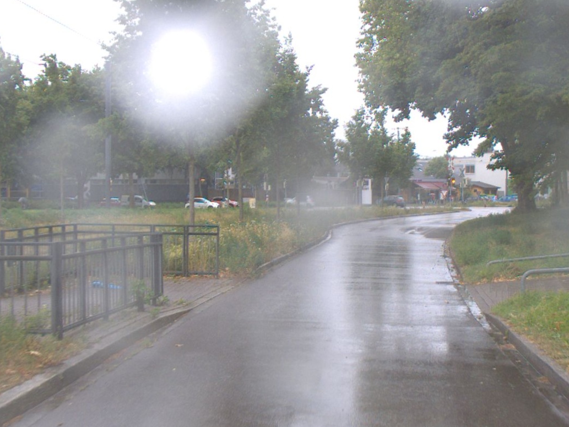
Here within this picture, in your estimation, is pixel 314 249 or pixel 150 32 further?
pixel 314 249

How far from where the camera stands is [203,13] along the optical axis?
19.9 m

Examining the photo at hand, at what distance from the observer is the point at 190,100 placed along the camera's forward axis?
19299mm

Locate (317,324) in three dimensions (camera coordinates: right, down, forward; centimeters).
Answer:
(41, 130, 1094)

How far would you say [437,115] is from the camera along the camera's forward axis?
127 ft

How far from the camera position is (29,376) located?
718 centimetres

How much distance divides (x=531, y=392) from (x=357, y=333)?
319cm

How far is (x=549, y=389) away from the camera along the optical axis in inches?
288

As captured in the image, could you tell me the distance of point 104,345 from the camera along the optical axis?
8761 mm

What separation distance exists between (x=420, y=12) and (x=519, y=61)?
1539 cm

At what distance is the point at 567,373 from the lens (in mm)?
7466

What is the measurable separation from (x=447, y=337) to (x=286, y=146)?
23817 mm

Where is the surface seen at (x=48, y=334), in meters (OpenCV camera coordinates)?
(-2.30, 1.12, 8.78)

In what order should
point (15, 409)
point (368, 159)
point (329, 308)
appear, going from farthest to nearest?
1. point (368, 159)
2. point (329, 308)
3. point (15, 409)

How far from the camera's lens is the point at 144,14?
19772 mm

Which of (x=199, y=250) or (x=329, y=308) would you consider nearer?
(x=329, y=308)

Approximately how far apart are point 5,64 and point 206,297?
21262 mm

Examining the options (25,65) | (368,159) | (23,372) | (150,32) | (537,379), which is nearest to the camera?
(23,372)

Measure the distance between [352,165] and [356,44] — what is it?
47.5ft

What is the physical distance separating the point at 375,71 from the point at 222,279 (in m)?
27.1

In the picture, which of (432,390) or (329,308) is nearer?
(432,390)

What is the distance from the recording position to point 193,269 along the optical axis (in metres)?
16.7

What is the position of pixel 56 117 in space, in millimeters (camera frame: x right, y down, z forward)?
(-9657, -3894, 37980)
